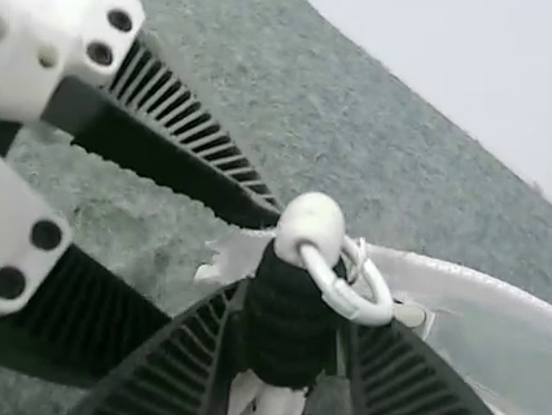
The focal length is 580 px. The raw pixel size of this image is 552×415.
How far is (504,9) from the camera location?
47.0 cm

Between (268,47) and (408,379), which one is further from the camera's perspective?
(268,47)

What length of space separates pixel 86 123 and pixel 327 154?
32.1 cm

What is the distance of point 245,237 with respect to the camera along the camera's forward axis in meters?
0.176

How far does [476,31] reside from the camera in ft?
1.626

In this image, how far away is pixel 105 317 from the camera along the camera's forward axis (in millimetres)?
138

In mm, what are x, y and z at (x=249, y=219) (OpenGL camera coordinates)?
(-8, -4, -175)

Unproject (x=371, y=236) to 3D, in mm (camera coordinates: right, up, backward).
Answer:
(67, -21, -408)

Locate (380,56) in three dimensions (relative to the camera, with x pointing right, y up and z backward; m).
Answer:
(0.104, 0.151, -0.569)

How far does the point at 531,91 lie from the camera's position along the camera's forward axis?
0.481 metres

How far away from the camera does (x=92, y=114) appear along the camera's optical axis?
14.4cm

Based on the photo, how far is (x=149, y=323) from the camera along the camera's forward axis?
5.66 inches

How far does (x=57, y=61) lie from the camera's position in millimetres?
136

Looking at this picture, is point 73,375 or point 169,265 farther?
point 169,265

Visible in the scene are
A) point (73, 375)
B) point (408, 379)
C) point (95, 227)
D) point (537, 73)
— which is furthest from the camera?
point (537, 73)

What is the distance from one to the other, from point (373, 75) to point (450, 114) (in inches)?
3.25

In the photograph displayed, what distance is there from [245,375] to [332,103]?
0.397 metres

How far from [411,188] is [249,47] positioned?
187 millimetres

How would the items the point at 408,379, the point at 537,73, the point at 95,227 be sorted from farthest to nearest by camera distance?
the point at 537,73, the point at 95,227, the point at 408,379

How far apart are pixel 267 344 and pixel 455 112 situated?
470 millimetres

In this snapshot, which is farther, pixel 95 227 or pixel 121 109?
pixel 95 227

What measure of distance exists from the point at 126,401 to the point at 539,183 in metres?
0.495

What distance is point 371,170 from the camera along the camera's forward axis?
1.512 feet
